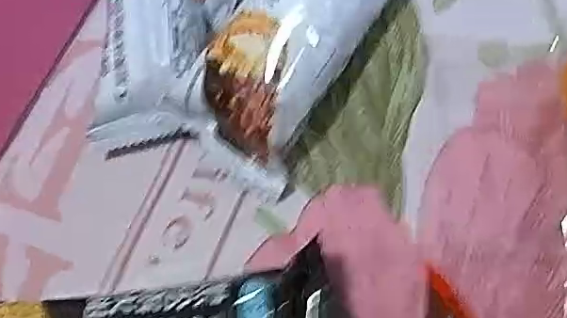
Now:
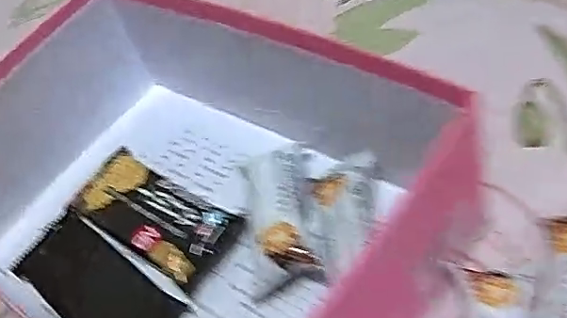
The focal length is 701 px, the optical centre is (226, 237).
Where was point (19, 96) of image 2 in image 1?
out of view
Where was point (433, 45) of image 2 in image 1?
out of view
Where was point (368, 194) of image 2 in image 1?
out of view
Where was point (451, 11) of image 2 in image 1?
out of view
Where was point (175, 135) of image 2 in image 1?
out of view
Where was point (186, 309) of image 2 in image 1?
out of view
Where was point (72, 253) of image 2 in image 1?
out of view
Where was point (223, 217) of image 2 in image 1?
out of view
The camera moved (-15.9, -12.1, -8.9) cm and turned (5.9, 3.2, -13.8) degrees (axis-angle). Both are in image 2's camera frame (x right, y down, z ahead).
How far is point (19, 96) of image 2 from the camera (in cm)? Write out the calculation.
Match in image 1: out of view, so can't triangulate
Depth by eye ≈ 45.5 cm
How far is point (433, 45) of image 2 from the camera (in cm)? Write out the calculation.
Match in image 1: out of view, so can't triangulate
Depth by eye ≈ 47.5 cm
